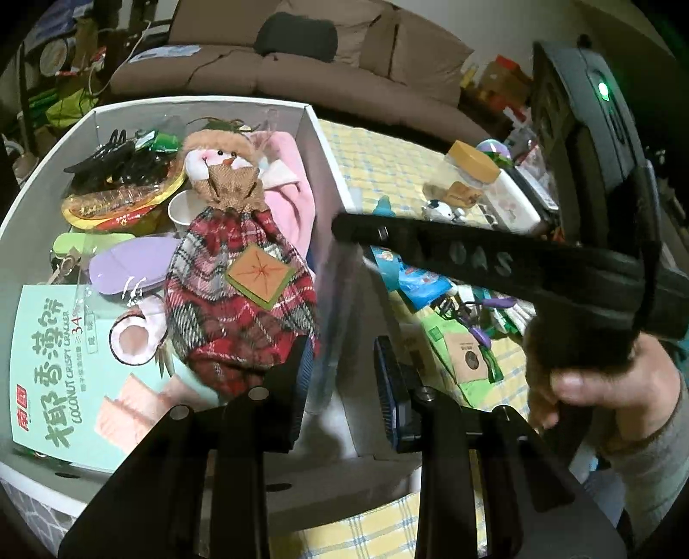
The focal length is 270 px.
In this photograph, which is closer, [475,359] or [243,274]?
[243,274]

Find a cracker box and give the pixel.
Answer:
[65, 357]

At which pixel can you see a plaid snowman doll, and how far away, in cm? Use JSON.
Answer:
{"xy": [233, 258], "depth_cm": 16.4}

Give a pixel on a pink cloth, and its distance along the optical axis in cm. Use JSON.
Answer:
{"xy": [289, 189], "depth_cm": 25.2}

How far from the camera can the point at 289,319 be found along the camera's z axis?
0.151m

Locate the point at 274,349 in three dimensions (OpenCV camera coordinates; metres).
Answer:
(-0.034, 0.036, 0.128)

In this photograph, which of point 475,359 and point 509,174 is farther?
point 509,174

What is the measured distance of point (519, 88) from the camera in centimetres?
138.0

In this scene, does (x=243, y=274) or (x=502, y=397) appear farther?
(x=502, y=397)

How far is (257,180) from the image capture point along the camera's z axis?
207 millimetres

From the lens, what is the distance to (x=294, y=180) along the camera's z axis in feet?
0.828

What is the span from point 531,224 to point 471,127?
1.023 meters

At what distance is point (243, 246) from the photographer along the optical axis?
6.91 inches

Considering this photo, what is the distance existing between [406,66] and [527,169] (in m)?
1.136

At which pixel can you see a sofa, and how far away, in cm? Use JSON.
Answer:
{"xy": [302, 65], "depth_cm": 79.1}

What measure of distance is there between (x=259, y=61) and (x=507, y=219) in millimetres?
1007

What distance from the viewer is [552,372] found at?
0.085m

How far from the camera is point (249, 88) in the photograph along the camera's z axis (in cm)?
72.5

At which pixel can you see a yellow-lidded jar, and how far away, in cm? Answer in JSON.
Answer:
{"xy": [465, 172], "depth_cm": 37.7}

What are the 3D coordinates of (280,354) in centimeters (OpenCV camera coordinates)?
(-3.1, 3.9, 12.7)

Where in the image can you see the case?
(340,327)

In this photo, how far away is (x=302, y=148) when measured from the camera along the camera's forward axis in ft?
0.953

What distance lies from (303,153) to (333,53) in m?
1.192
